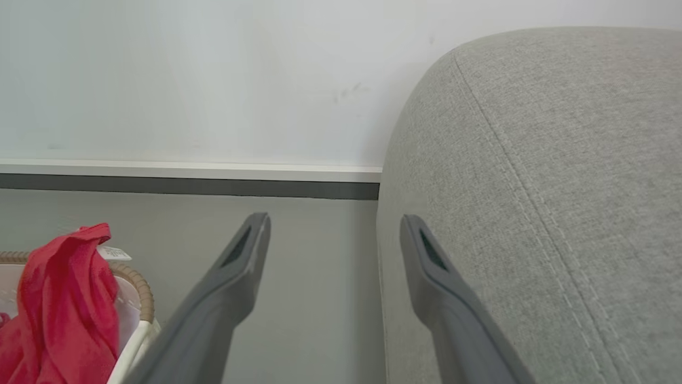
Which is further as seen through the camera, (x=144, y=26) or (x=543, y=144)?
(x=144, y=26)

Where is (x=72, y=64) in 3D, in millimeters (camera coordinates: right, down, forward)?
(-371, -176, 445)

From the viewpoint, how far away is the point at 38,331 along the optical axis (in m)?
0.27

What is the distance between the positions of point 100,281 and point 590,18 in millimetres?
616

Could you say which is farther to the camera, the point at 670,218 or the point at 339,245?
the point at 339,245

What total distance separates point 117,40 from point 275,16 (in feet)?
0.70

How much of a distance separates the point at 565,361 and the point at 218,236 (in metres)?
0.51

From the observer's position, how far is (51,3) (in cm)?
39.2

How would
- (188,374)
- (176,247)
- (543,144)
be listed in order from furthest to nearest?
(176,247), (543,144), (188,374)

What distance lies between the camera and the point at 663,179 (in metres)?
0.13

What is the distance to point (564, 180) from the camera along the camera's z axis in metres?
0.15

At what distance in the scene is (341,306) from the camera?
1.497 ft

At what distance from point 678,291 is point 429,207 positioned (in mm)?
122

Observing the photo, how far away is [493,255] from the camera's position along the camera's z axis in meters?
0.15

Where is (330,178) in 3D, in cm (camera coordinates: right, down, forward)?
(-2.0, -2.4, 56.1)

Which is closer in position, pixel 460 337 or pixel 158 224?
pixel 460 337

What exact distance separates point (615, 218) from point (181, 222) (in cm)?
56.5

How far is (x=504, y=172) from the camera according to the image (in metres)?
0.17

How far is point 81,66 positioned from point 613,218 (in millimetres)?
595

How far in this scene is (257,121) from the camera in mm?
506

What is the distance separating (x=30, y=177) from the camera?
1.901ft

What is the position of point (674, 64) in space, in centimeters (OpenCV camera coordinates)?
(19.7, -7.6, 18.8)

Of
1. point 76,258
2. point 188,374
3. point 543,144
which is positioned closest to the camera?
point 188,374
